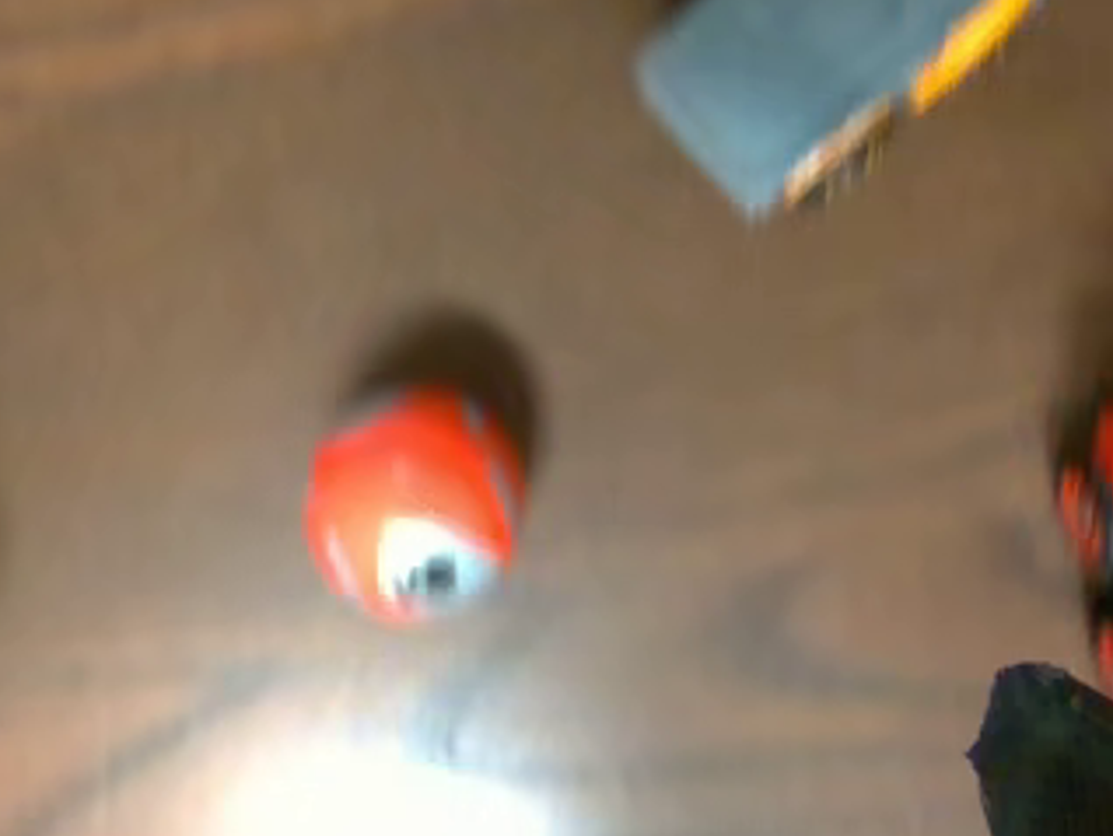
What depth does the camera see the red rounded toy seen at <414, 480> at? 11.2in
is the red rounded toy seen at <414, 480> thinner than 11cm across yes
